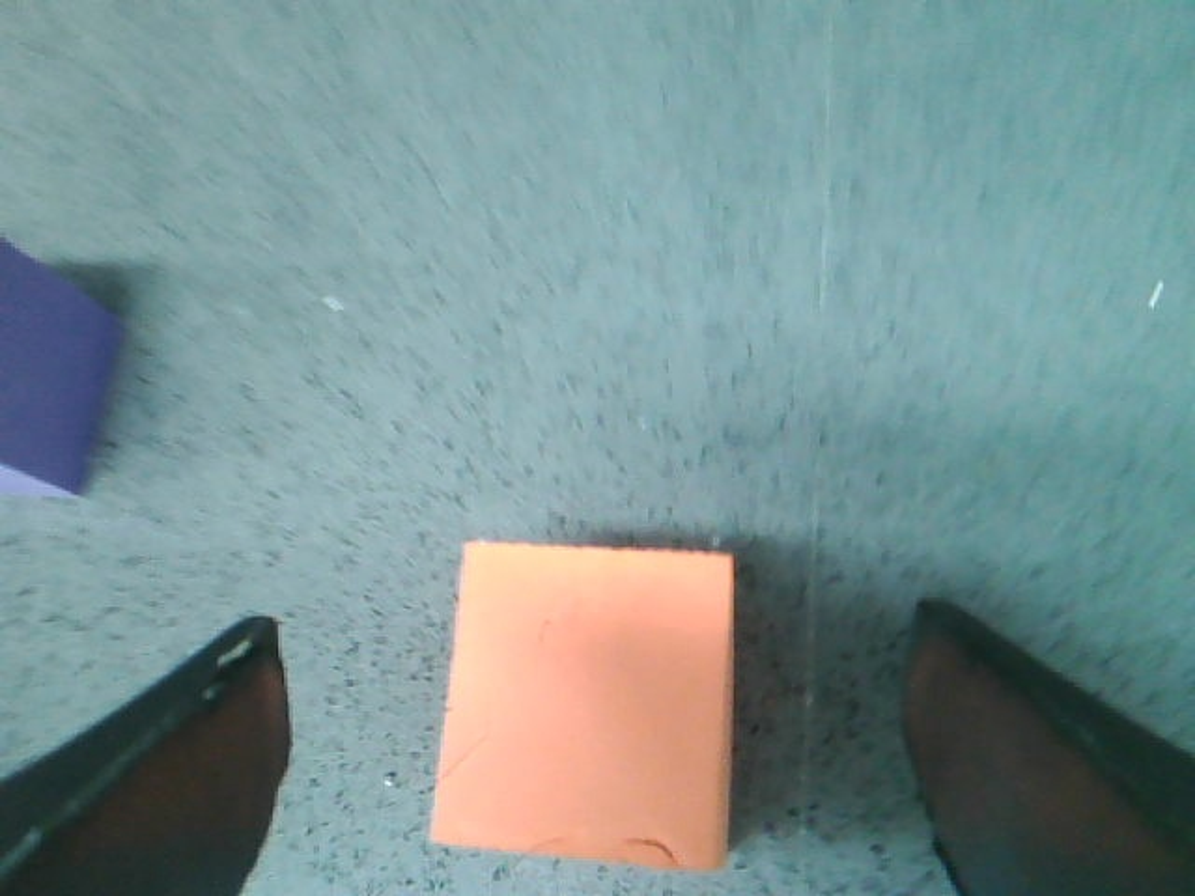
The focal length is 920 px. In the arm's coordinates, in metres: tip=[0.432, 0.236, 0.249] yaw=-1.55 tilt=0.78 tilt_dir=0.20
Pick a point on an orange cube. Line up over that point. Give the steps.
Orange cube: at (587, 745)
Where the gripper would land: (681, 730)
Error right in the picture ≈ -0.019 m
Error up in the picture ≈ -0.002 m
Picture right, in the arm's axes = (cos(yaw), sin(yaw)) = (cos(-1.55), sin(-1.55)) = (0.021, -1.000)
Picture up, in the arm's axes = (-sin(yaw), cos(yaw)) = (1.000, 0.021)
Move = error right × picture right + error up × picture up = -0.019 × (0.021, -1.000) + (-0.002) × (1.000, 0.021) = (-0.002, 0.019) m
Target = tip + move = (0.432, 0.236) + (-0.002, 0.019) = (0.430, 0.255) m
Length of the move = √((-0.002)² + 0.019²) = 0.019 m
Lined up to begin with (within 0.02 m)? 0.019 < 0.02, so yes
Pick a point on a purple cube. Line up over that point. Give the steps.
Purple cube: at (60, 340)
Where the gripper would land: (681, 730)
Error right in the picture ≈ -0.179 m
Error up in the picture ≈ 0.118 m
Picture right, in the arm's axes = (cos(yaw), sin(yaw)) = (cos(-1.55), sin(-1.55)) = (0.021, -1.000)
Picture up, in the arm's axes = (-sin(yaw), cos(yaw)) = (1.000, 0.021)
Move = error right × picture right + error up × picture up = -0.179 × (0.021, -1.000) + 0.118 × (1.000, 0.021) = (0.114, 0.181) m
Target = tip + move = (0.432, 0.236) + (0.114, 0.181) = (0.546, 0.417) m
Length of the move = √(0.114² + 0.181²) = 0.214 m
Lined up to begin with (within 0.02 m)? 0.214 ≥ 0.02, so no
